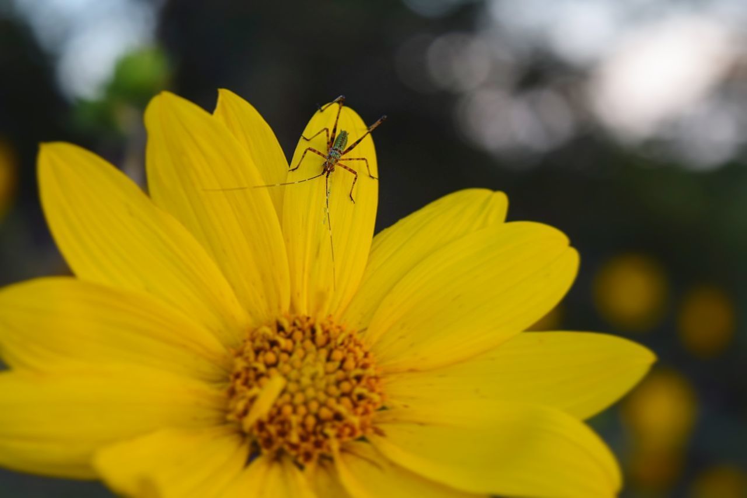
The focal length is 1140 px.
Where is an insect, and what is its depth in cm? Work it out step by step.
Pixel: (330, 161)
Edges: (333, 284), (344, 96)
Span in the image = sqrt((344 - 333)^2 + (284 - 96)^2) = 188 px
Actual span: about 2.1 cm
Depth = focal length * actual span / span in the image = 1140 * 2.1 / 188 = 12.7 cm
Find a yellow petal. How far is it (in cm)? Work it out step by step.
Pixel: (536, 372)
Edges: (386, 386), (653, 361)
Span in the image = sqrt((653 - 386)^2 + (386 - 361)^2) = 268 px
Actual span: about 2.7 cm
Depth = focal length * actual span / span in the image = 1140 * 2.7 / 268 = 11.5 cm
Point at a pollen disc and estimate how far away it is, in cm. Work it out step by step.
Pixel: (304, 386)
Edges: (231, 383), (381, 391)
Span in the image = sqrt((381 - 231)^2 + (391 - 383)^2) = 150 px
Actual span: about 1.5 cm
Depth = focal length * actual span / span in the image = 1140 * 1.5 / 150 = 11.4 cm
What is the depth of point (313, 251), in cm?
12.2
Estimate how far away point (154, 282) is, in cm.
11.0
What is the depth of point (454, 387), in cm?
11.7
